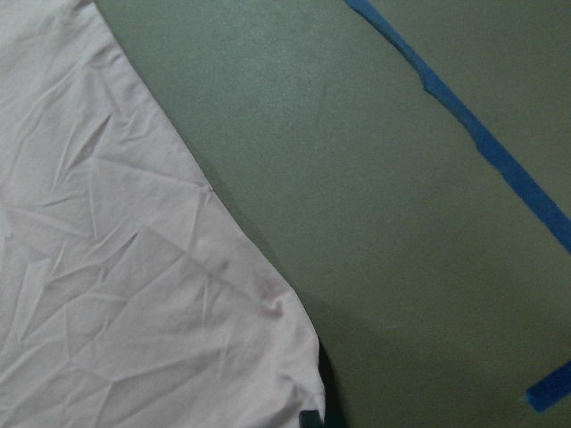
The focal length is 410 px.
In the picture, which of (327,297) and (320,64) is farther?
(320,64)

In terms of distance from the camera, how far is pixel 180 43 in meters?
0.247

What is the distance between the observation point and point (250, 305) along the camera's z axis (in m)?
0.204

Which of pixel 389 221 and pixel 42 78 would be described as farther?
pixel 42 78

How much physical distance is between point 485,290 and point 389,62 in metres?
0.125

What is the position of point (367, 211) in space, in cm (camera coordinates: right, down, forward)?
(4.0, 0.0, 20.4)

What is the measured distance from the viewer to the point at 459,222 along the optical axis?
0.195 m

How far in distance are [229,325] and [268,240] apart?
1.81 inches

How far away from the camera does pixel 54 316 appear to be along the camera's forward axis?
22.3 cm

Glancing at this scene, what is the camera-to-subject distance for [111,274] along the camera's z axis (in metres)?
0.222

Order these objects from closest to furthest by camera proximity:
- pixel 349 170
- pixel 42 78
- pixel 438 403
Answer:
1. pixel 438 403
2. pixel 349 170
3. pixel 42 78

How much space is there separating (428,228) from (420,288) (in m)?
0.029

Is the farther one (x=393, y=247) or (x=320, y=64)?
(x=320, y=64)

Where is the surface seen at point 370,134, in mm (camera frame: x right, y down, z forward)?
(43, -40, 213)

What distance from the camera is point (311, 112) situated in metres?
0.221

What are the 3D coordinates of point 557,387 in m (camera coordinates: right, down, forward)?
(0.114, 0.074, 0.173)

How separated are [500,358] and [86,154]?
240 mm

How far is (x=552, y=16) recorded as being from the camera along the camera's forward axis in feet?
0.682

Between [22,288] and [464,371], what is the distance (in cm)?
23.3

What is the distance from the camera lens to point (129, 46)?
254mm

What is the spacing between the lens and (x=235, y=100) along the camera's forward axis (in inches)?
9.13

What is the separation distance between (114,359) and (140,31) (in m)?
0.192

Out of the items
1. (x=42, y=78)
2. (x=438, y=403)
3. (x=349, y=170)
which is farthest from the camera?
(x=42, y=78)
